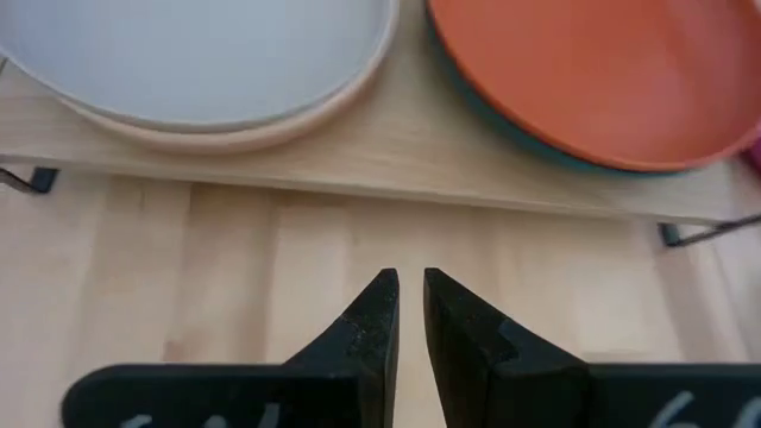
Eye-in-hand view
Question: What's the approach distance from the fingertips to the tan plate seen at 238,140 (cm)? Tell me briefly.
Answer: Something like 7.0 centimetres.

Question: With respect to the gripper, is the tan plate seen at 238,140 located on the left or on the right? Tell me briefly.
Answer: Left for the tan plate seen at 238,140.

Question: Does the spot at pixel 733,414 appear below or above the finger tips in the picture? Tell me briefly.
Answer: In the picture, the spot at pixel 733,414 is below the finger tips.

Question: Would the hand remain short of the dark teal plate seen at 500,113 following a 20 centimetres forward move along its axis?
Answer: no

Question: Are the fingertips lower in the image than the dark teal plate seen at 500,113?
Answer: Yes.

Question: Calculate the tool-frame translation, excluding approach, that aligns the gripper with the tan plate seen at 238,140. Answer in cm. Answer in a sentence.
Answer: In the gripper's own frame, pointing the fingers straight at the tan plate seen at 238,140 calls for a shift of 7.1 centimetres left and 2.8 centimetres up.

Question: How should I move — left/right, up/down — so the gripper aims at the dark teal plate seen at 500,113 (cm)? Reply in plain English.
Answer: Needs 4.6 centimetres right and 3.7 centimetres up to point at the dark teal plate seen at 500,113.

